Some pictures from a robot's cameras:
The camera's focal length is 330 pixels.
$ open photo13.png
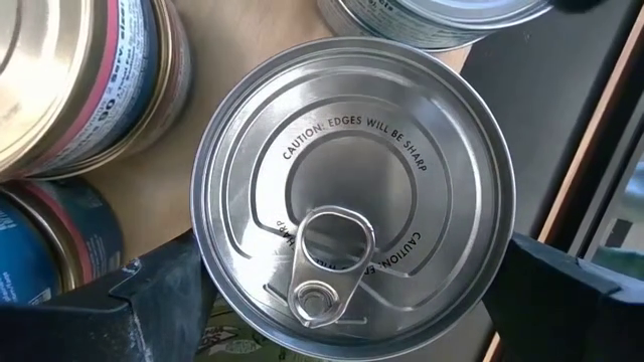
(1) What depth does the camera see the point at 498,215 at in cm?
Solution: approximately 8.2 cm
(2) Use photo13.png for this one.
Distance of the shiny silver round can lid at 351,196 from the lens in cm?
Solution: approximately 8.9 cm
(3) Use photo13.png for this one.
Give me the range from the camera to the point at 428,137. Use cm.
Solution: approximately 8.4 cm
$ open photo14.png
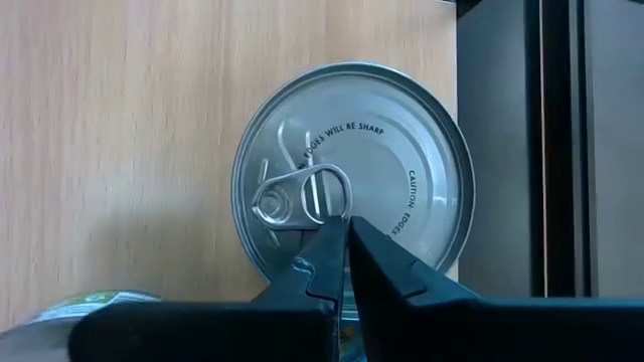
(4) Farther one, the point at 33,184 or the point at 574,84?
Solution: the point at 574,84
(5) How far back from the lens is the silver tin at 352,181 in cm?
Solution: approximately 12.8 cm
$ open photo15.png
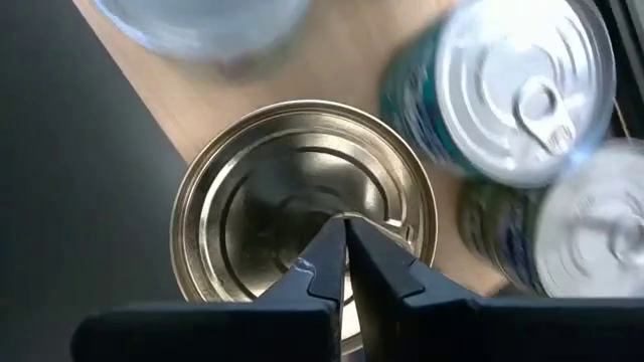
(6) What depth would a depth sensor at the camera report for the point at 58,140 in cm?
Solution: approximately 20.7 cm
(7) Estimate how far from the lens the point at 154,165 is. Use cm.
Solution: approximately 21.8 cm
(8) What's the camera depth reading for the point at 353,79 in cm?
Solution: approximately 19.1 cm
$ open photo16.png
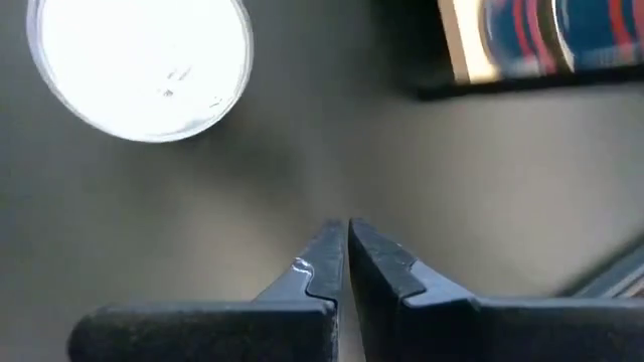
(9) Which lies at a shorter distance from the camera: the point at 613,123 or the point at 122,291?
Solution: the point at 122,291
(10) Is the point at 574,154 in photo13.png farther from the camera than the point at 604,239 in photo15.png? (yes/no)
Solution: yes
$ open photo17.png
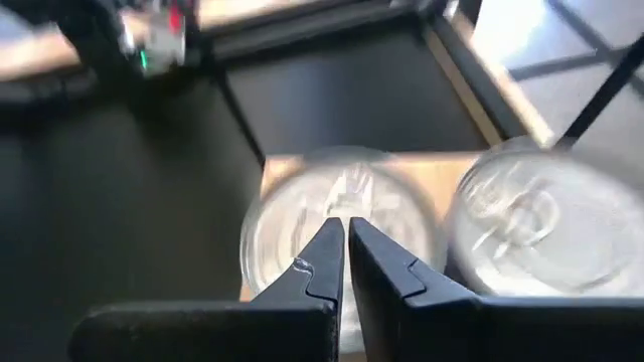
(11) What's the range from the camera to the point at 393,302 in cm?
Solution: approximately 6.2 cm
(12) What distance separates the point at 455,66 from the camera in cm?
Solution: approximately 33.6 cm
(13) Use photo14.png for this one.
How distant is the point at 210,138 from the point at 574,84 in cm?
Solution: approximately 25.0 cm
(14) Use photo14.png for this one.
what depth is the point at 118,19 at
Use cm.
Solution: approximately 12.6 cm
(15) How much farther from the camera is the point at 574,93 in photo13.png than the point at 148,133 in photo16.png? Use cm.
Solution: 4.9 cm
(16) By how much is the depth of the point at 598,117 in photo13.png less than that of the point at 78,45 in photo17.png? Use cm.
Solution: 13.8 cm
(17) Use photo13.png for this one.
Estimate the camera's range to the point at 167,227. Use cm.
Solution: approximately 16.7 cm
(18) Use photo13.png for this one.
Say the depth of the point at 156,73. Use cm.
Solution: approximately 11.3 cm
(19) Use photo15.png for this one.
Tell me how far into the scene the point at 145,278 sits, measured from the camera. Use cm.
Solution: approximately 22.4 cm
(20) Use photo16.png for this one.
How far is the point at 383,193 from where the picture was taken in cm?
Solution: approximately 22.9 cm
